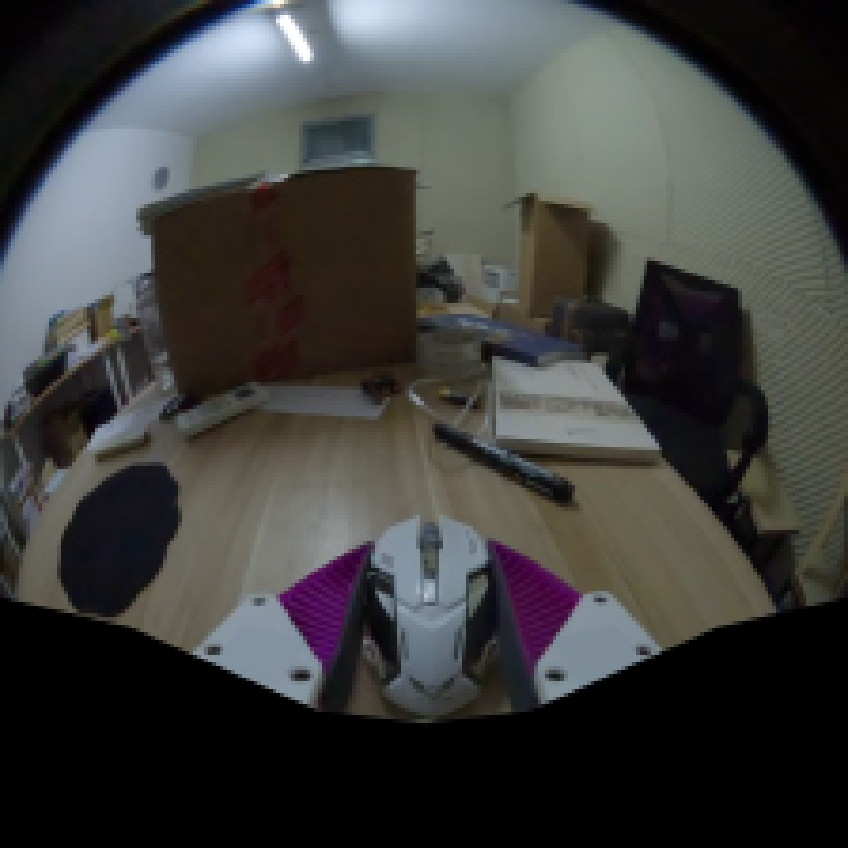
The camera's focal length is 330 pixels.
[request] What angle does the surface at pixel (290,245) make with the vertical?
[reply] approx. 1°
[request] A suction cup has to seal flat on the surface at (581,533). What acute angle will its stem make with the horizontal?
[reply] approx. 90°
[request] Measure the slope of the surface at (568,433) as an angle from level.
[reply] approx. 1°
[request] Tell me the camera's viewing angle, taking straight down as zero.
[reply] approx. 59°
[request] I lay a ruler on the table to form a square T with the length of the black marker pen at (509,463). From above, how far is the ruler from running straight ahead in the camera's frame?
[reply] approx. 45°
